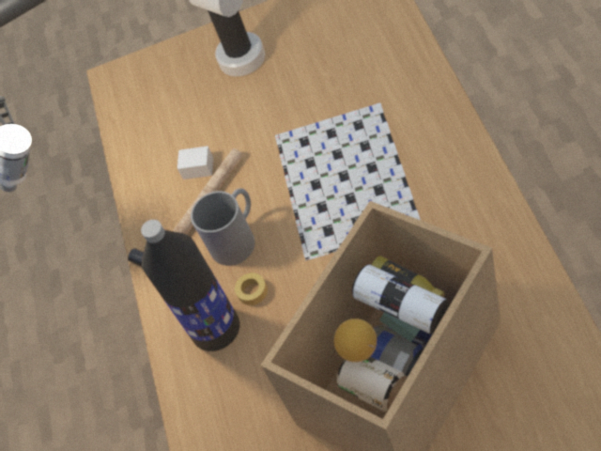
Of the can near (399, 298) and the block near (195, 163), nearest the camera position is the can.
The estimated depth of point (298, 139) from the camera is 1.81 m.
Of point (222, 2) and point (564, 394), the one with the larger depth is point (222, 2).
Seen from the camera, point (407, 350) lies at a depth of 1.42 m.
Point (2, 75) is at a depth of 3.24 m.
